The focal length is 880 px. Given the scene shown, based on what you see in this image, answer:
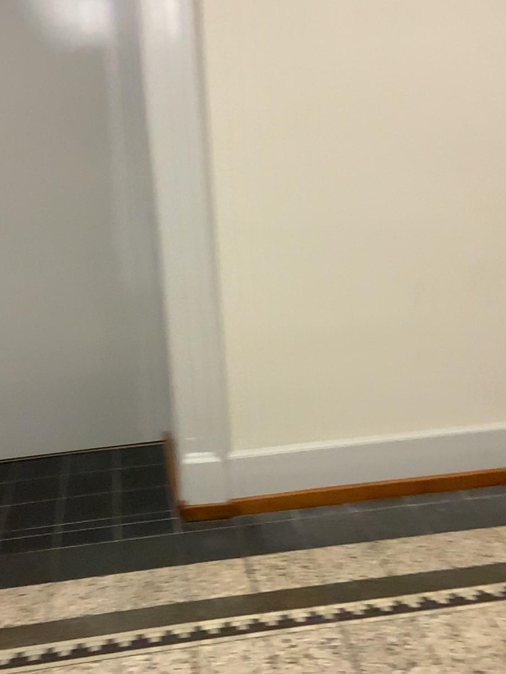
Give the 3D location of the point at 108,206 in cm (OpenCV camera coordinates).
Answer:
(-56, -51, 337)

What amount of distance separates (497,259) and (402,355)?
0.46 meters

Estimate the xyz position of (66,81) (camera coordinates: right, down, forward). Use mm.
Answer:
(-693, -951, 3225)

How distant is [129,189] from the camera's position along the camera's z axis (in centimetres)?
327

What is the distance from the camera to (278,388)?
3014mm

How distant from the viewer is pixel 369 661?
7.54 ft

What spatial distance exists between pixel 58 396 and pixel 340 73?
173cm

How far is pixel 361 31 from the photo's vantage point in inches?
107

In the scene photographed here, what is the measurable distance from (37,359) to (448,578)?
71.1 inches

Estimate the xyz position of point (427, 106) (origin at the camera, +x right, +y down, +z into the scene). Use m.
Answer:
(0.56, -0.74, 2.82)

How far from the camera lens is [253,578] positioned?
8.79ft

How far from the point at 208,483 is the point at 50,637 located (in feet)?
2.57

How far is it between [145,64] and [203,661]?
5.56 feet

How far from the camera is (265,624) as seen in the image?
2.47m

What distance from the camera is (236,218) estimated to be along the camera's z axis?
9.26ft

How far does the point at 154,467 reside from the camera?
3519mm

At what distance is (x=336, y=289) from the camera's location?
116 inches

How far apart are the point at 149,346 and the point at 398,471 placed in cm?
101
